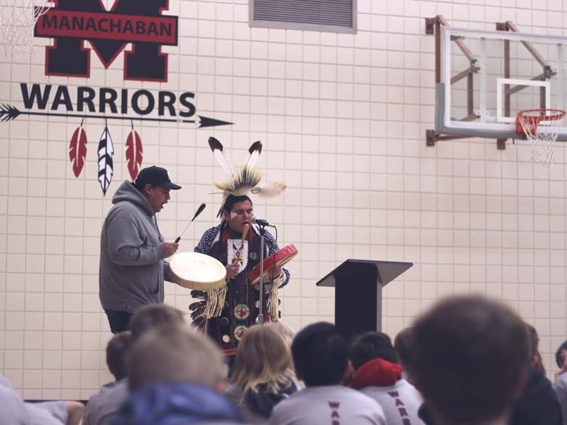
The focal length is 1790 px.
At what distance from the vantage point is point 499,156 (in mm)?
16110

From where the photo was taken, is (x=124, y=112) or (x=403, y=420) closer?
(x=403, y=420)

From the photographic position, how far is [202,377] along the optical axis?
2514 millimetres

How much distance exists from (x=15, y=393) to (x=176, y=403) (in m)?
3.57

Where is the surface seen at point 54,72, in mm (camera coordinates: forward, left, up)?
(14726, 1887, 1156)

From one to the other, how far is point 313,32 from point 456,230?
2156mm

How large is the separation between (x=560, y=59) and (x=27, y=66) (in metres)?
4.48

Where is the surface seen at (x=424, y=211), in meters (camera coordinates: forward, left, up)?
(15.78, -1.24, 0.01)

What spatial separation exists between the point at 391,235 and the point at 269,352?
962 cm

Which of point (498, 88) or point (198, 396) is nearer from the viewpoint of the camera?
point (198, 396)

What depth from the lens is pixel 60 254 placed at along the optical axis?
1455 cm

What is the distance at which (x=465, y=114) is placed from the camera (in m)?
15.7

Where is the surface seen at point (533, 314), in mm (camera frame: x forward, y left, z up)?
(16016, -2238, -917)

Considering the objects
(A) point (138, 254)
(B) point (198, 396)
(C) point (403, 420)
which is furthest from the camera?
(A) point (138, 254)

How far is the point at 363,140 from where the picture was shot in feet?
51.4

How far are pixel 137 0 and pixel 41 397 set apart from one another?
11.4 feet

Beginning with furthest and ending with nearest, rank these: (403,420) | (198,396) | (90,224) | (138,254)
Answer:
(90,224) > (138,254) > (403,420) > (198,396)

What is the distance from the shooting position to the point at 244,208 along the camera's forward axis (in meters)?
11.4

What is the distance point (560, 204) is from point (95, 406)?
34.1 ft

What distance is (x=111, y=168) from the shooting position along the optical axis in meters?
14.8

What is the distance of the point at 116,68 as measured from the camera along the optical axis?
1496 cm

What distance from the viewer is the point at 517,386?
2.62 m

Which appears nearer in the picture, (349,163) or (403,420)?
(403,420)
